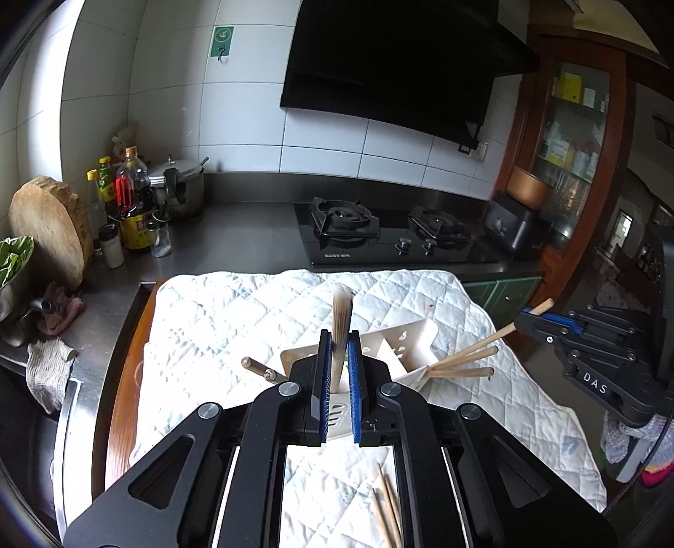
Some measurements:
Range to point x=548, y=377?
About 112.5 centimeters
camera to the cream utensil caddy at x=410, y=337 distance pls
About 32.0 centimeters
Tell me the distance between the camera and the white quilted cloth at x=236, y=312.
About 45.3 centimeters
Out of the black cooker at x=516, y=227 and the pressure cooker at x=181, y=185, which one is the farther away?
The black cooker
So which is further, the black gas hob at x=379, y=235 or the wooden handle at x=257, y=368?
The black gas hob
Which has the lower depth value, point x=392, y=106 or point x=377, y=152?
Point x=392, y=106
